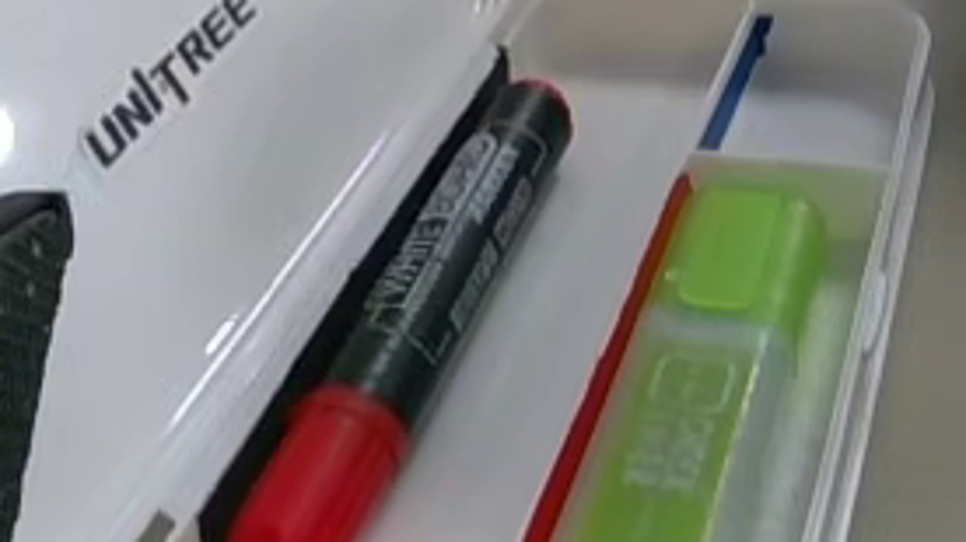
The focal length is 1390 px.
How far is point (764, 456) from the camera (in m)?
0.21
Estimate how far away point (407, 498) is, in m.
0.22
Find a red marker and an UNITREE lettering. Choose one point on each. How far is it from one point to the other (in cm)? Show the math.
Red marker: at (344, 449), depth: about 21.1 cm
UNITREE lettering: at (166, 82), depth: about 24.3 cm
Offset in the image plane: about 6.7 cm
Depth offset = 24.3 - 21.1 = 3.2 cm
Distance = sqrt(offset in the image plane^2 + depth offset^2) = sqrt(6.7^2 + 3.2^2) = 7.4 cm
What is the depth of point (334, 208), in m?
0.26
